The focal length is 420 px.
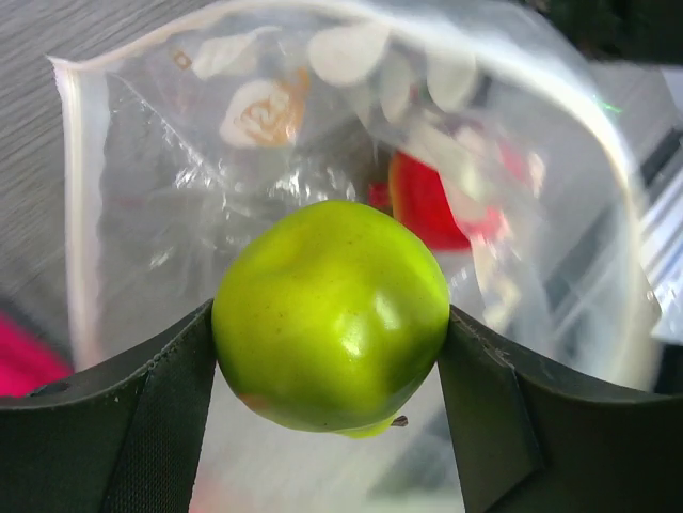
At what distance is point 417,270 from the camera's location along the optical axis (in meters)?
0.119

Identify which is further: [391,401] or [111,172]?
[111,172]

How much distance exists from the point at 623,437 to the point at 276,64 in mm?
239

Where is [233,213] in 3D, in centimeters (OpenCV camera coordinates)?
(-6.0, -2.5, 23.0)

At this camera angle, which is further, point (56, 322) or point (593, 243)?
point (593, 243)

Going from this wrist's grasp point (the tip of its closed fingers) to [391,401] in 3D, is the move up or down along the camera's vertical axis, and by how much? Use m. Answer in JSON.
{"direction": "down", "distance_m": 0.021}

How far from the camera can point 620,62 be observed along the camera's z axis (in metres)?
0.144

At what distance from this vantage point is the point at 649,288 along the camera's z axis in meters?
0.391

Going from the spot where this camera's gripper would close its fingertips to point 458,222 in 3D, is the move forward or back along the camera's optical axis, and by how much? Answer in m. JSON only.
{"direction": "forward", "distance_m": 0.070}

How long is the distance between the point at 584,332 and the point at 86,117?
0.380m

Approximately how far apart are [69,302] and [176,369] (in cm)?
13.2

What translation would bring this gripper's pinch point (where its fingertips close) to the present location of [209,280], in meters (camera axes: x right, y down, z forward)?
(-0.068, -0.007, 0.076)

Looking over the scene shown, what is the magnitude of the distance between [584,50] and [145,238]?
207mm

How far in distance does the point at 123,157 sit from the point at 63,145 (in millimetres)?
25

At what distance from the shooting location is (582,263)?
356mm

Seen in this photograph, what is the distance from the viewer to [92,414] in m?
0.066

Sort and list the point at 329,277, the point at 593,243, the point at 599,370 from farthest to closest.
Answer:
the point at 593,243 → the point at 599,370 → the point at 329,277

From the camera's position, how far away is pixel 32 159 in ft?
0.625

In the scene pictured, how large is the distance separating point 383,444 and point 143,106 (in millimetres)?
245

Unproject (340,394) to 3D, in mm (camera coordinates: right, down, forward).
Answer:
(0, 35, 108)

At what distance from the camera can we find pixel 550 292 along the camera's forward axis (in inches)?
13.45

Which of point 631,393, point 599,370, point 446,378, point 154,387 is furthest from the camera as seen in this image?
point 599,370

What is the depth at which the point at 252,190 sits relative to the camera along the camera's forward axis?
9.22 inches

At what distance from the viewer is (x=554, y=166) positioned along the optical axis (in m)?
0.337

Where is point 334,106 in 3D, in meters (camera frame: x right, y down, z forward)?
(-0.005, -0.092, 0.253)

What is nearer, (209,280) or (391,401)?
(391,401)

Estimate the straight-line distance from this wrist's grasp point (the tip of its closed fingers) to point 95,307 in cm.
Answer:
12.9
